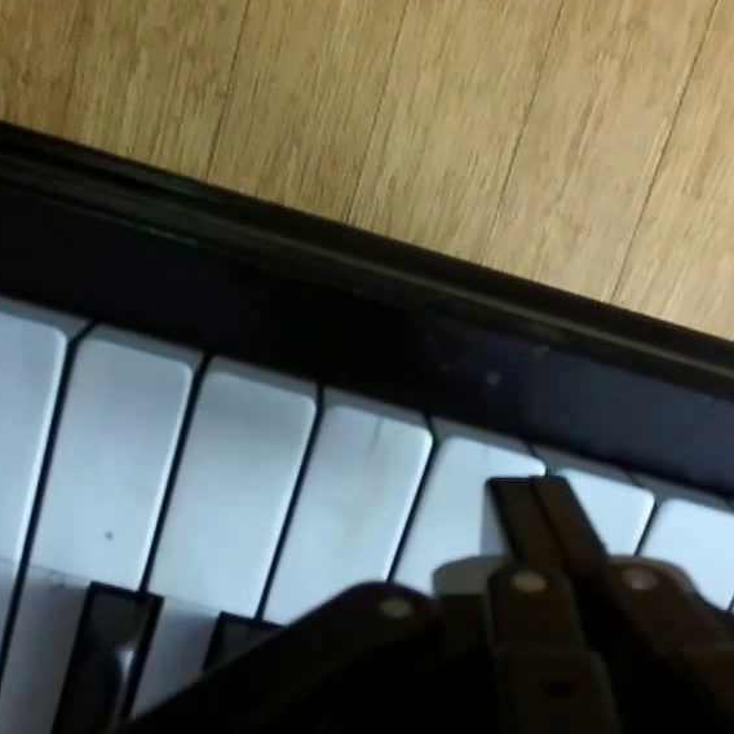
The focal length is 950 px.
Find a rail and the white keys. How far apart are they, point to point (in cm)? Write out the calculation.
Rail: at (343, 318), depth ≈ 19.2 cm
White keys: at (231, 486), depth ≈ 18.5 cm
Gap in the image plane ≈ 4.0 cm
Depth gap = 19.2 - 18.5 = 0.7 cm
Total distance = √(gap in the image plane² + depth gap²) = √(4.0² + 0.7²) = 4.1 cm
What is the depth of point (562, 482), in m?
0.163
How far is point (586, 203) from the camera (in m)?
0.886
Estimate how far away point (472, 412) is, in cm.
19.8
